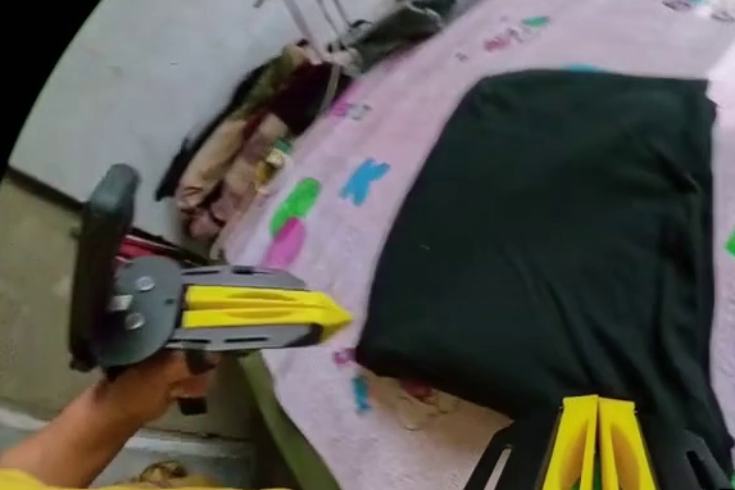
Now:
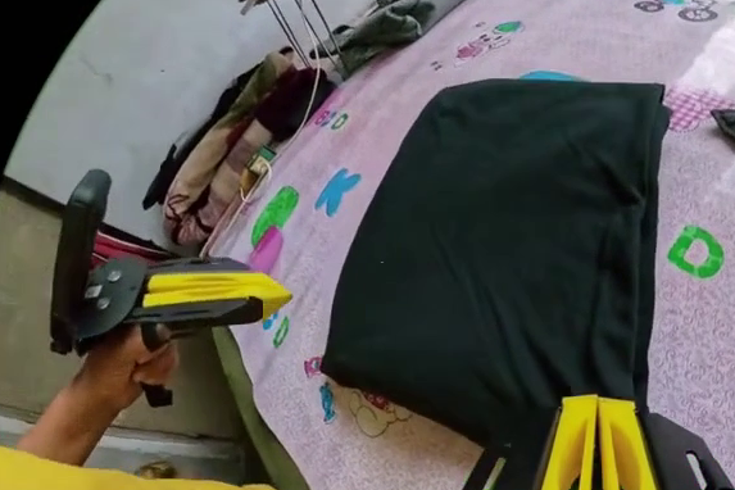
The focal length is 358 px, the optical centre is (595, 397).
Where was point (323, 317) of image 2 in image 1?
[356, 307]
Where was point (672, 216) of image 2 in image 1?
[726, 207]
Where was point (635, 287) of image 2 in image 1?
[699, 276]
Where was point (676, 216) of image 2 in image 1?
[729, 208]
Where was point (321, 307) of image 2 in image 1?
[352, 296]
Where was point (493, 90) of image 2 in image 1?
[536, 79]
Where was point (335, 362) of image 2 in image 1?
[373, 353]
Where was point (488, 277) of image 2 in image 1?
[545, 263]
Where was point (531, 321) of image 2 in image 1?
[594, 308]
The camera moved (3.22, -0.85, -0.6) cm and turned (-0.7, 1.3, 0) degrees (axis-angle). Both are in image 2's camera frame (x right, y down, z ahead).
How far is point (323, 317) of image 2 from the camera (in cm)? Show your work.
Match in image 1: (356, 307)
Lens distortion: too large to triangulate
Estimated depth ≈ 28.5 cm
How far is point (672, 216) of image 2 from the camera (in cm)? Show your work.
Match in image 1: (726, 207)
Lens distortion: too large to triangulate
Estimated depth ≈ 22.1 cm
